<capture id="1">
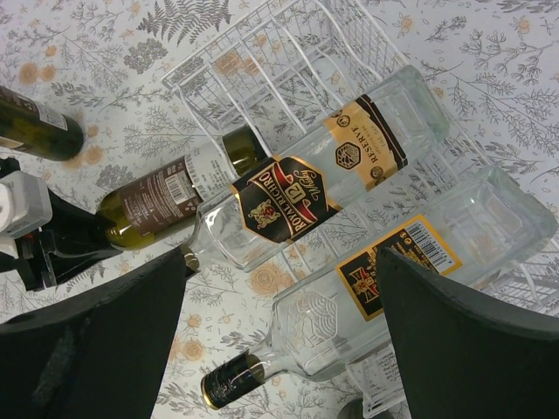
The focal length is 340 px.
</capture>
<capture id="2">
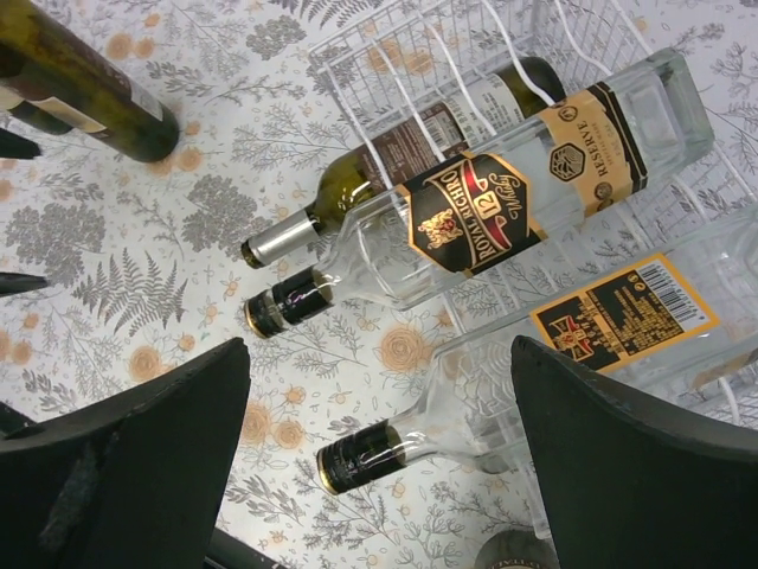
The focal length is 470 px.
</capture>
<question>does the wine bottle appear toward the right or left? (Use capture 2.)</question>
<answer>Left</answer>
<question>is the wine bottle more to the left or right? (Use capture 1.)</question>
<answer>Left</answer>
